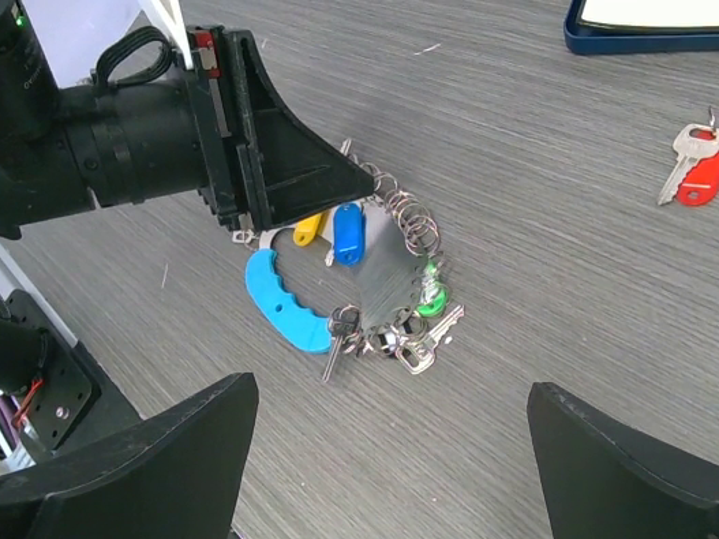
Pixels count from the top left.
Which direction, right or left, gets the dark blue tray at pixel (583, 40) over to the small red-headed key at pixel (701, 184)?
Right.

Which is it in the photo: is the dark blue tray at pixel (583, 40) up or down from the small red-headed key at pixel (701, 184)?
Up.

So if the arm pushes the gripper 0.13 meters forward, do the fingertips end up past the small red-headed key at pixel (701, 184) or not? Reply YES or NO.
NO.

